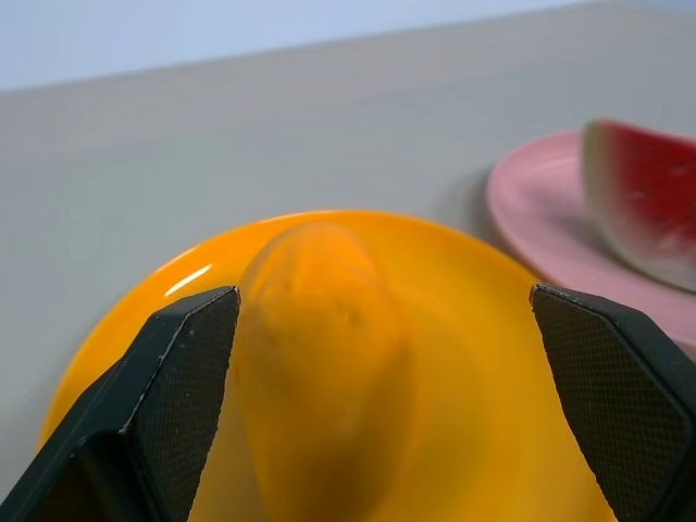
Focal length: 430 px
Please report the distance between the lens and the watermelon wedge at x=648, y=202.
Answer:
Around 20.4 centimeters
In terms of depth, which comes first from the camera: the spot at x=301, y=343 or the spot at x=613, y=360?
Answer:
The spot at x=613, y=360
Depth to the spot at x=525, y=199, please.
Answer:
Around 25.6 centimeters
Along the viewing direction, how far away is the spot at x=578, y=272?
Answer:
Around 21.6 centimeters
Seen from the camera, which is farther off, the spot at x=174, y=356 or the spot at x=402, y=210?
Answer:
The spot at x=402, y=210
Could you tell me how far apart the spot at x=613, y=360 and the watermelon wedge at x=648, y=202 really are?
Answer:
Around 17.2 centimeters
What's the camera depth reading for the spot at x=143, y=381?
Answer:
Around 6.1 centimeters
